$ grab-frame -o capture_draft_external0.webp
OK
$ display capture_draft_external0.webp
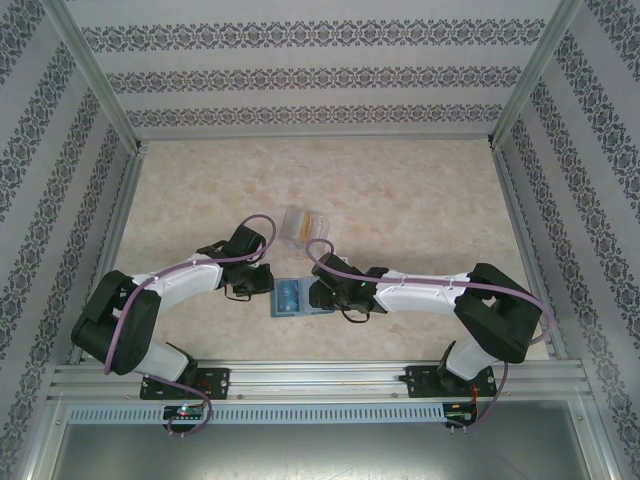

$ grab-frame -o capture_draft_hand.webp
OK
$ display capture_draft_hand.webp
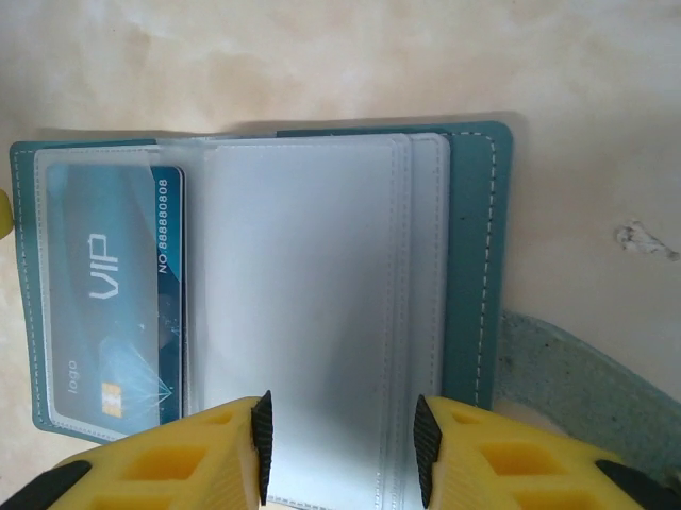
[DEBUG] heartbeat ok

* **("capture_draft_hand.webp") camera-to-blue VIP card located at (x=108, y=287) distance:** 128 mm.
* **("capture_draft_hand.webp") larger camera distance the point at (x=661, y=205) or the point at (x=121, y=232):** The point at (x=121, y=232).
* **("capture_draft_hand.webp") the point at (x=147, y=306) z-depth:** 122 mm.
